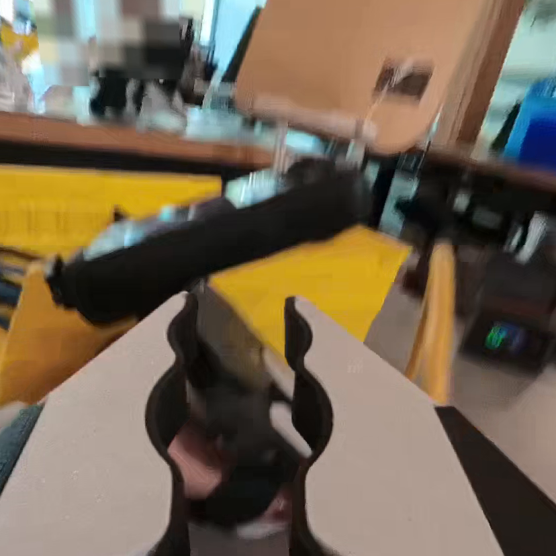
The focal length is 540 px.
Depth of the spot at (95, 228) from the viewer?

46.5 cm

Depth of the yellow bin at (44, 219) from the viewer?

43.6 cm

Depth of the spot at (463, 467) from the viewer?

8.1 cm

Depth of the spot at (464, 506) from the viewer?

7.4 cm

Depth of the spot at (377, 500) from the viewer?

7.5 cm

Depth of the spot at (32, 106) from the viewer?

73.2 cm

